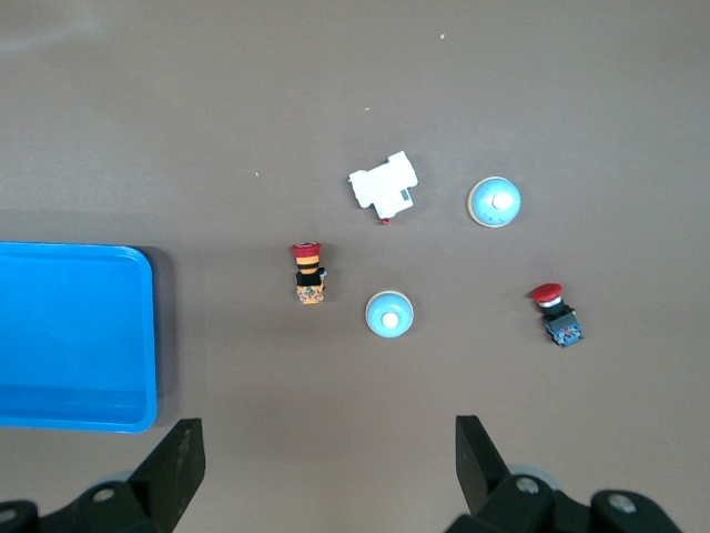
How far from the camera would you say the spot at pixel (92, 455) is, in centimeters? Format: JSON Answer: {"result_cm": 64.1}
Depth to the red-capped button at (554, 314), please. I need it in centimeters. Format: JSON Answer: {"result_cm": 55.0}
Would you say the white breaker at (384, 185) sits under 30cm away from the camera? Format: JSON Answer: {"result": false}
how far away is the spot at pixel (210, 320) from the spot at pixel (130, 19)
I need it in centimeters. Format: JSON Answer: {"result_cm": 40.9}
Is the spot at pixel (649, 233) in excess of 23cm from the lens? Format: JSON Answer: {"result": true}
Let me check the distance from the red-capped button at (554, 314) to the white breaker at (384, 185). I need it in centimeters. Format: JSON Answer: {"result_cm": 27.3}
